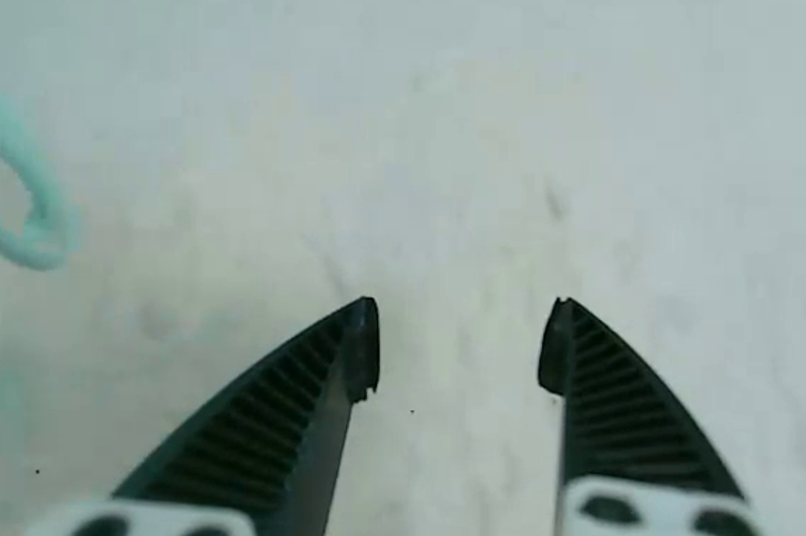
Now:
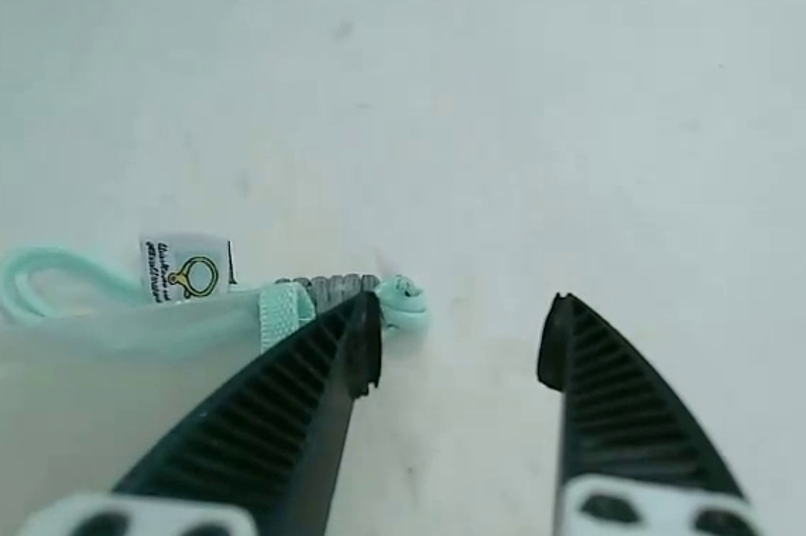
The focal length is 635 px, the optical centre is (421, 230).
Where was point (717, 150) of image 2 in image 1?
out of view
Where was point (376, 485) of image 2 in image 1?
[521, 400]
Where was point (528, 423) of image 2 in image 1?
[681, 377]
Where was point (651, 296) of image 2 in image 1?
out of view
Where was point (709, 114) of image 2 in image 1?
out of view
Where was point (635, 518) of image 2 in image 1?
on the gripper
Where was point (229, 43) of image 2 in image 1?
out of view
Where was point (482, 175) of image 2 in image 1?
[671, 116]
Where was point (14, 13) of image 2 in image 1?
out of view
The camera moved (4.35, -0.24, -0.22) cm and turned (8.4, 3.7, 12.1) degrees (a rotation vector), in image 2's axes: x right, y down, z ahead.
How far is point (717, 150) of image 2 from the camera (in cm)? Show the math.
In image 1: out of view, so can't triangulate
Depth by eye: about 23.4 cm
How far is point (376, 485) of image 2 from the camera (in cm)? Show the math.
In image 1: (521, 400)
Lens distortion: small
Without the rotation = (521, 400) rotated by (-8.4, -3.7, -12.1) degrees = (528, 480)
Disparity in x = 528 - 376 = 152 px
Pixels from centre = 528 - 421 = 107 px
Depth = (focal length * move right - pixels from centre * move ahead) / disparity = (635 * 4.35 - 107 * (-0.22)) / 152 = (2762.25 - (-23.54)) / 152 = 2785.79 / 152 = 18.3 cm
